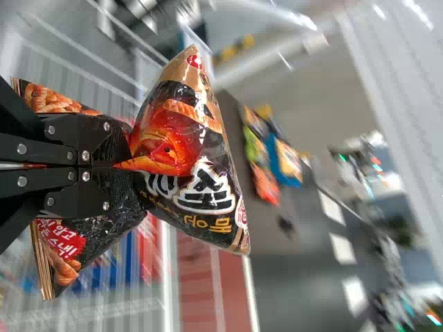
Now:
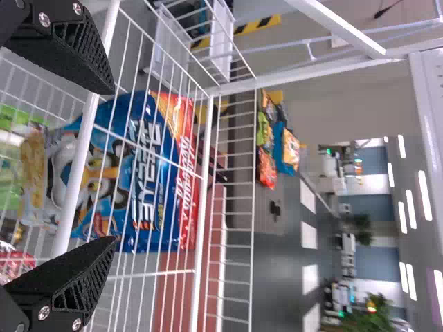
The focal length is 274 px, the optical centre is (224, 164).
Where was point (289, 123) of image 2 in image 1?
[282, 133]
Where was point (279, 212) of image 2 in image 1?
[293, 228]
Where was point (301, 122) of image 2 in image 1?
[296, 131]
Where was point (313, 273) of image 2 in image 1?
[358, 289]
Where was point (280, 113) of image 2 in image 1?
[270, 126]
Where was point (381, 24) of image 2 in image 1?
hidden
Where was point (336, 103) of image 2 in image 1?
[325, 105]
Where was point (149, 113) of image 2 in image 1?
hidden
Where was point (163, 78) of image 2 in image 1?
hidden
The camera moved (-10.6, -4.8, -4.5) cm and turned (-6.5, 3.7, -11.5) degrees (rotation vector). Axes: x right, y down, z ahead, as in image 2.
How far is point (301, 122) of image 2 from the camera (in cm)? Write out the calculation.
In image 1: (296, 131)
Lens distortion: small
With the camera's turn undone = (296, 131) rotated by (6.5, -3.7, 11.5) degrees = (287, 113)
Shift in x = 287 − 301 = -14 px
Pixels from centre = 287 − 224 = 63 px
Depth = (focal length × move right − pixels from centre × move ahead) / shift = (274 × (-10.6) − 63 × (-4.5)) / (-14) = (-2904.4 − (-283.5)) / (-14) = -2620.9 / (-14) = 187.2 cm
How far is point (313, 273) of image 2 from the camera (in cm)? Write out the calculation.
In image 1: (358, 289)
Lens distortion: small
With the camera's turn undone = (358, 289) rotated by (6.5, -3.7, 11.5) degrees = (309, 271)
Shift in x = 309 − 313 = -4 px, too small to triangulate
Depth ≈ 611.0 cm
